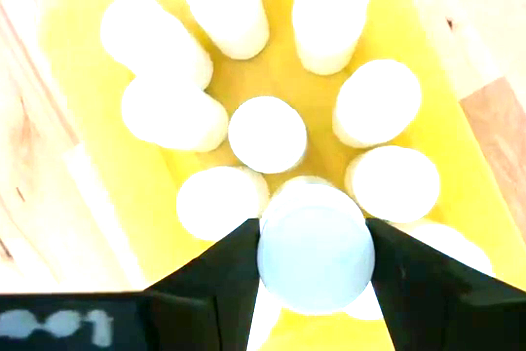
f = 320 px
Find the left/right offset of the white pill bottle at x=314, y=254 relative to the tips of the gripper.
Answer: Left 2 mm.
